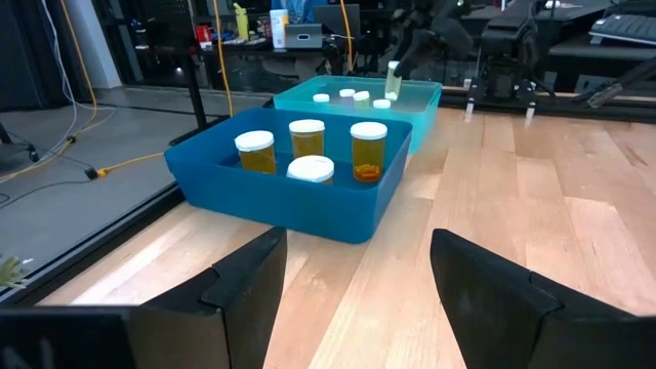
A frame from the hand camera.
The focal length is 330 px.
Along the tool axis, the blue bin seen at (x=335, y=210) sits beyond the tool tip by 19 cm.
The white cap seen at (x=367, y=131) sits 32 cm from the gripper's fingertips.
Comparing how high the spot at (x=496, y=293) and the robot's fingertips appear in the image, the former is lower.
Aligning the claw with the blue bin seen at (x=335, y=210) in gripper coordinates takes 1 cm to the left and 7 cm down.
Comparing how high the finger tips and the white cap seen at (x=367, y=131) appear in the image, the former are lower.
